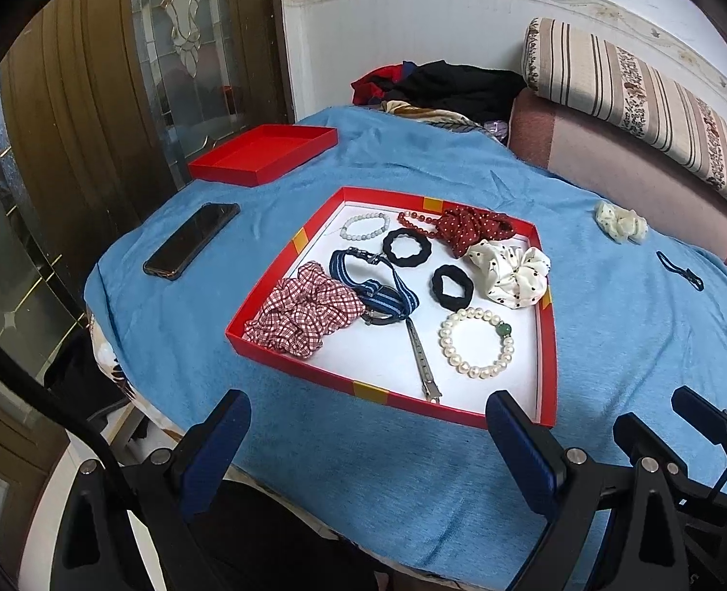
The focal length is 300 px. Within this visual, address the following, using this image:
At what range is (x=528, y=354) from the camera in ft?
0.76

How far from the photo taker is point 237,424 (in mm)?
93

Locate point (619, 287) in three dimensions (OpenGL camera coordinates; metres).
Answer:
(0.344, 0.016, -0.289)

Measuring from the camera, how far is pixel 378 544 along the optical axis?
0.15 meters

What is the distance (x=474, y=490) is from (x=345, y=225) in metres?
0.31

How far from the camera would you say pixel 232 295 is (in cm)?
29.3

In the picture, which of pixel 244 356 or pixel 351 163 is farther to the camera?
pixel 351 163

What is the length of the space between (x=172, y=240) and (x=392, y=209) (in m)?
0.31

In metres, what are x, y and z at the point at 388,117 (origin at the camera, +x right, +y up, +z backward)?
(0.058, 0.427, -0.618)

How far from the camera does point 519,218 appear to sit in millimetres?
386

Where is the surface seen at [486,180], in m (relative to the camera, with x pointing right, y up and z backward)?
(0.211, 0.200, -0.454)

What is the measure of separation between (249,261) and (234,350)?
120 millimetres

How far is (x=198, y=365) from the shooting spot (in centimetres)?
24.1

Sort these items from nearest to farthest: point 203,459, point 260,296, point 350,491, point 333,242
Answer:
point 203,459
point 350,491
point 260,296
point 333,242

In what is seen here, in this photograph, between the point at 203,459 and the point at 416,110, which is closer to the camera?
the point at 203,459

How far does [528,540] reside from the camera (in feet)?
0.43

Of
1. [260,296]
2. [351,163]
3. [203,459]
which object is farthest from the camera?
[351,163]

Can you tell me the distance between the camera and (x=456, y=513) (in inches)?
6.13

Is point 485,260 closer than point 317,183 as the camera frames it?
Yes

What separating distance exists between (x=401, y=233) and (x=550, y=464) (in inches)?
11.68

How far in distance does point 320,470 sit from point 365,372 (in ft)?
0.28

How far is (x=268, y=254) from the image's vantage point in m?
0.33

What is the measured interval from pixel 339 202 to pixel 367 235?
3.39 inches
